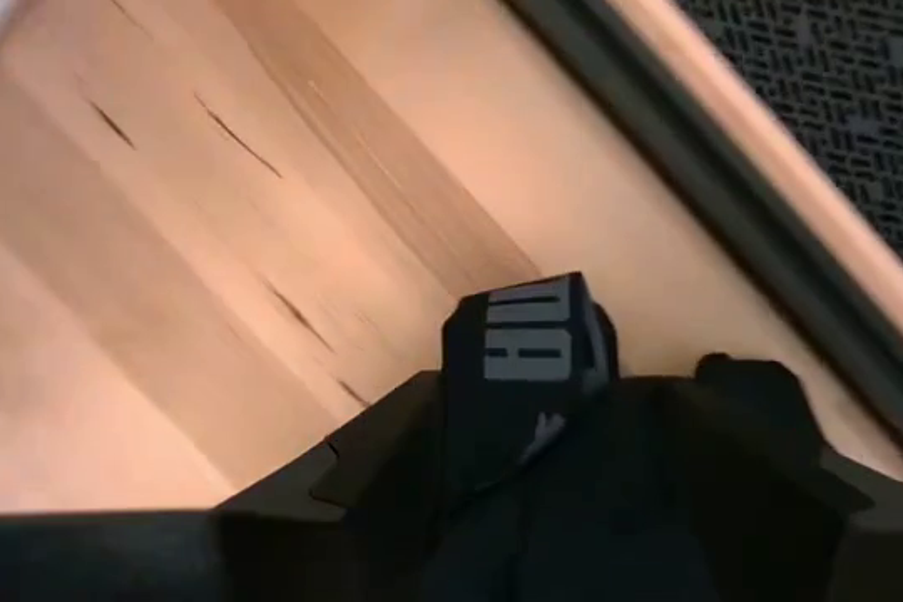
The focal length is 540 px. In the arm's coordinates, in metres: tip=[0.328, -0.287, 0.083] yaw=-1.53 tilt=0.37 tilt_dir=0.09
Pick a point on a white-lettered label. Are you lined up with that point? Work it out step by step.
White-lettered label: pixel (527, 355)
Spot straight below the gripper: (546, 374)
Offset right in the image ≈ -0.005 m
Offset up in the image ≈ 0.005 m
Image right, in the arm's axes = (cos(yaw), sin(yaw)) = (cos(-1.53), sin(-1.53)) = (0.041, -0.999)
Image up, in the arm's axes = (-sin(yaw), cos(yaw)) = (0.999, 0.041)
Move = offset right × image right + offset up × image up = -0.005 × (0.041, -0.999) + 0.005 × (0.999, 0.041) = (0.005, 0.005) m
New position = tip + move = (0.328, -0.287) + (0.005, 0.005) = (0.333, -0.282) m
Length of the move = √(0.005² + 0.005²) = 0.007 m
Lined up (within 0.02 m)? 0.007 < 0.02, so yes
